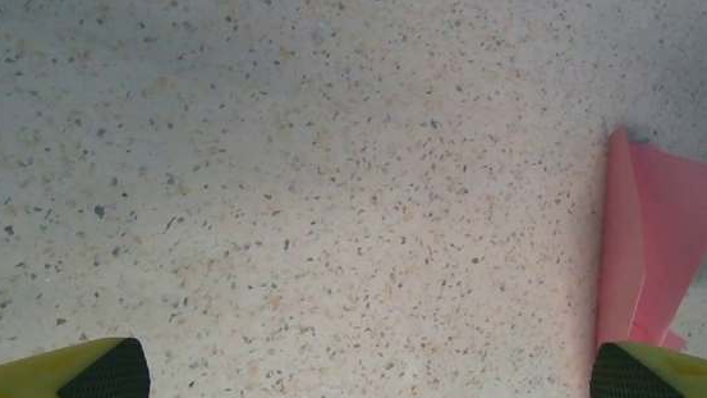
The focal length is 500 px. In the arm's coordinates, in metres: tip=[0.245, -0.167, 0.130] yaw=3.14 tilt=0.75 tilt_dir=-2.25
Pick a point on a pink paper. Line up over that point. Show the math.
Pink paper: pixel (666, 202)
Going straight down, the gripper lands at: (216, 290)
Offset right in the image ≈ 0.272 m
Offset up in the image ≈ 0.040 m
Image right, in the arm's axes = (cos(yaw), sin(yaw)) = (cos(3.14), sin(3.14)) = (-1.000, 0.002)
Image up, in the arm's axes = (-sin(yaw), cos(yaw)) = (-0.002, -1.000)
Move = offset right × image right + offset up × image up = 0.272 × (-1.000, 0.002) + 0.040 × (-0.002, -1.000) = (-0.272, -0.039) m
Goal = tip + move = (0.245, -0.167) + (-0.272, -0.039) = (-0.027, -0.206) m
Length of the move = √((-0.272)² + (-0.039)²) = 0.275 m
Lined up to begin with (within 0.02 m)? 0.275 ≥ 0.02, so no
